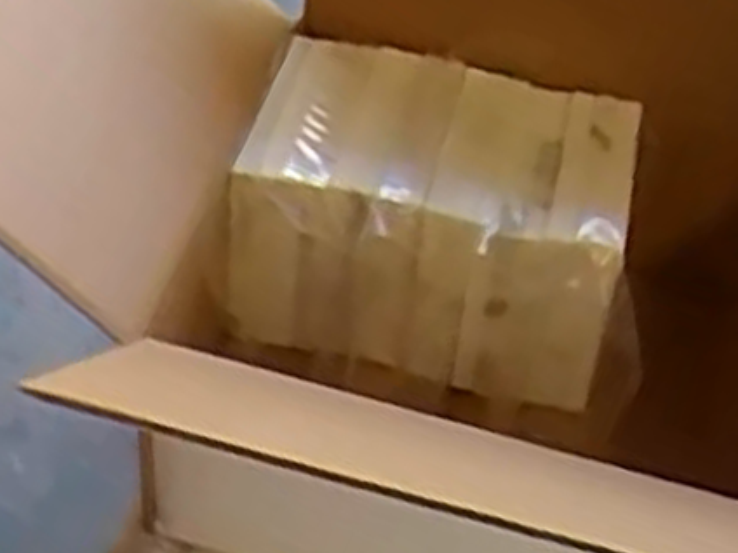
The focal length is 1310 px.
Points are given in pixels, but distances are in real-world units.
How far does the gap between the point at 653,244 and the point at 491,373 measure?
4.72 inches

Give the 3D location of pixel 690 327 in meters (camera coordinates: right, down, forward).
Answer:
(0.159, 0.025, 0.644)

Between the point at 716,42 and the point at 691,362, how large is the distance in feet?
0.569

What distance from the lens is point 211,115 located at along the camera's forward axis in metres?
0.540

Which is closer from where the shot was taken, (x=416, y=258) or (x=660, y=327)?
(x=416, y=258)

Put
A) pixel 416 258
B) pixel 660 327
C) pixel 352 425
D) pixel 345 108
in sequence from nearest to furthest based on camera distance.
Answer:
pixel 352 425, pixel 416 258, pixel 345 108, pixel 660 327

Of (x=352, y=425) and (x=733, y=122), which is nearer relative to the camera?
(x=352, y=425)

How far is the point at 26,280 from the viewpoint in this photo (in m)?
1.521

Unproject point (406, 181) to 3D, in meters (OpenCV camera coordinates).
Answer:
(0.016, -0.039, 0.540)

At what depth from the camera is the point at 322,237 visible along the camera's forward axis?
0.526 metres

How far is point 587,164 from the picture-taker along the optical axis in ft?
1.849

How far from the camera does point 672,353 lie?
2.144 feet

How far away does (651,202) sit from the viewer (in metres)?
0.623

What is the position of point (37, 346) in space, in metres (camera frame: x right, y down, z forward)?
(-0.377, 0.080, 1.507)

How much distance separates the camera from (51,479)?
1.463 m

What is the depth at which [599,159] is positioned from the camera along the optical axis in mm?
561

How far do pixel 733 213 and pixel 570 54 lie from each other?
4.21 inches

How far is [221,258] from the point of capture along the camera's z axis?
54.7 cm

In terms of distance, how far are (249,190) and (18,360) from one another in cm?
103.1

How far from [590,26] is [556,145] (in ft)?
0.201

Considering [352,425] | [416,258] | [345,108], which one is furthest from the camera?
[345,108]

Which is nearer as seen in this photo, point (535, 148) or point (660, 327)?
point (535, 148)

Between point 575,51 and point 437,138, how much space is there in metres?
0.078
